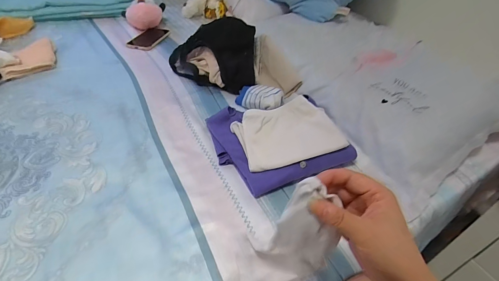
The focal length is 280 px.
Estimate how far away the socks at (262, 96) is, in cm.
66.5
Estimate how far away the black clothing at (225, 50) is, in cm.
72.6
